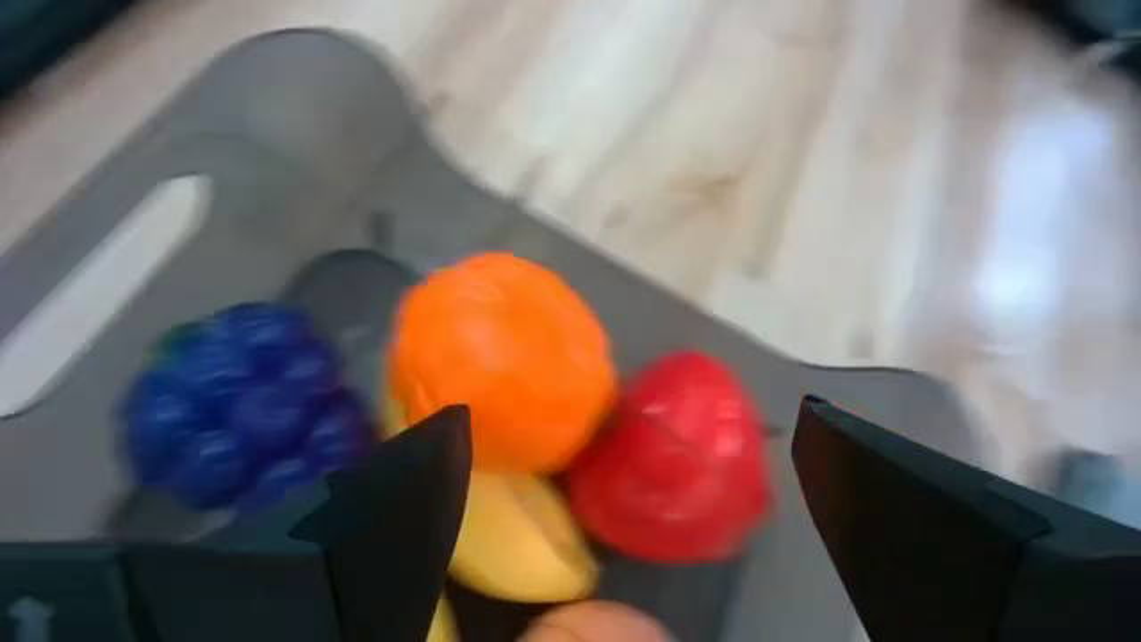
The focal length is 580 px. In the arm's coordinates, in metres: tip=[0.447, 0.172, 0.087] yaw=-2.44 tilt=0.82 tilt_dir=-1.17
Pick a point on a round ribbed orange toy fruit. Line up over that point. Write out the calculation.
Round ribbed orange toy fruit: pixel (501, 345)
Going straight down, the gripper lands at: (561, 471)
Error right in the picture ≈ -0.022 m
Error up in the picture ≈ 0.020 m
Picture right, in the arm's axes = (cos(yaw), sin(yaw)) = (cos(-2.44), sin(-2.44)) = (-0.764, -0.645)
Picture up, in the arm's axes = (-sin(yaw), cos(yaw)) = (0.645, -0.764)
Move = error right × picture right + error up × picture up = -0.022 × (-0.764, -0.645) + 0.020 × (0.645, -0.764) = (0.030, -0.001) m
New position = tip + move = (0.447, 0.172) + (0.030, -0.001) = (0.477, 0.171) m
Length of the move = √(0.030² + (-0.001)²) = 0.030 m
Lined up already (within 0.02 m)? 0.030 ≥ 0.02, so no
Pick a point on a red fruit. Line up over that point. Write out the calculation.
Red fruit: pixel (667, 480)
Going straight down, the gripper lands at: (561, 471)
Error right in the picture ≈ 0.023 m
Error up in the picture ≈ -0.004 m
Picture right, in the arm's axes = (cos(yaw), sin(yaw)) = (cos(-2.44), sin(-2.44)) = (-0.764, -0.645)
Picture up, in the arm's axes = (-sin(yaw), cos(yaw)) = (0.645, -0.764)
Move = error right × picture right + error up × picture up = 0.023 × (-0.764, -0.645) + (-0.004) × (0.645, -0.764) = (-0.020, -0.012) m
New position = tip + move = (0.447, 0.172) + (-0.020, -0.012) = (0.427, 0.160) m
Length of the move = √((-0.020)² + (-0.012)²) = 0.023 m
Lined up already (within 0.02 m)? 0.023 ≥ 0.02, so no
